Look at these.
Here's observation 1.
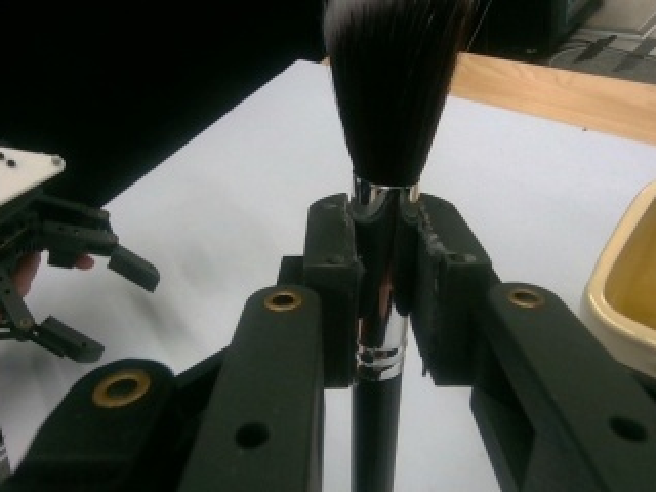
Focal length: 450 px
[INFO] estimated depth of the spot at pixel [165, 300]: 40.2 centimetres
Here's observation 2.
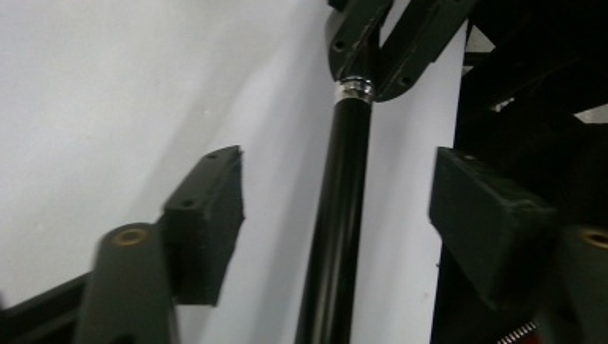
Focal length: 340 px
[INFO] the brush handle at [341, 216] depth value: 8.7 centimetres
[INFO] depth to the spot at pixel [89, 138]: 12.7 centimetres
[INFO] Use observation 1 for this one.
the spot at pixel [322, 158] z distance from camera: 45.2 centimetres
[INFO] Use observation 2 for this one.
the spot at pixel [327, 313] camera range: 6.7 centimetres
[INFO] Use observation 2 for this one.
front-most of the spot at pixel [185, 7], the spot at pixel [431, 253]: The spot at pixel [185, 7]
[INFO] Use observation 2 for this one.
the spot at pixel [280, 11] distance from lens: 18.7 centimetres
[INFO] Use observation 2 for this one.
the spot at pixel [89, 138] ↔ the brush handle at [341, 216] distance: 10.1 centimetres
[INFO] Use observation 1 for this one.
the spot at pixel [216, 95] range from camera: 120.5 centimetres
